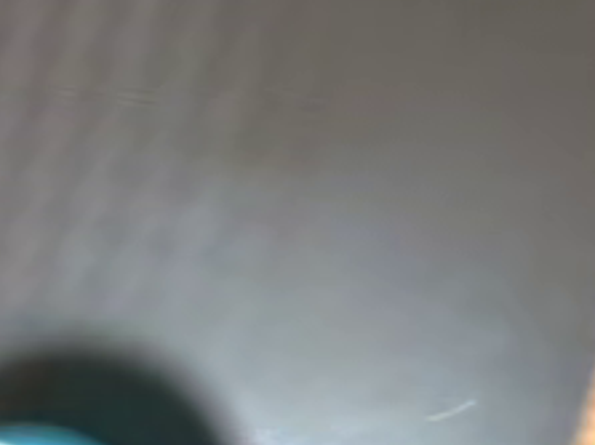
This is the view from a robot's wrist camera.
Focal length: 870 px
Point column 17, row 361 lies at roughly 296 mm from the camera.
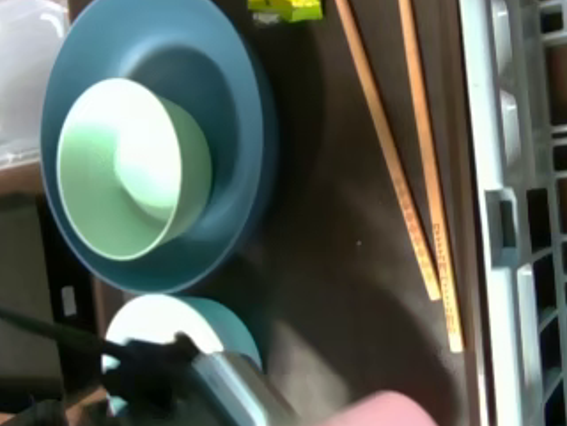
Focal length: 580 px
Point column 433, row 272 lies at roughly 318 mm from the camera.
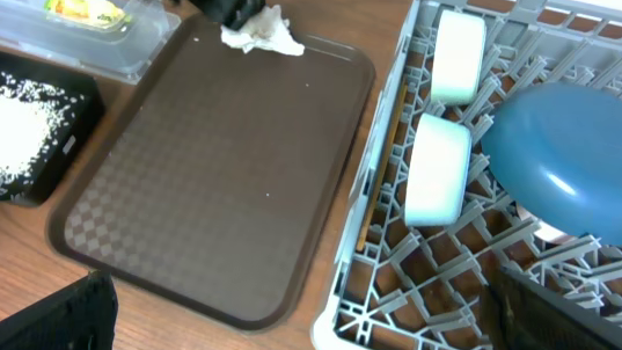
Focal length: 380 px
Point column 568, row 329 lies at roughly 72 mm from the camera.
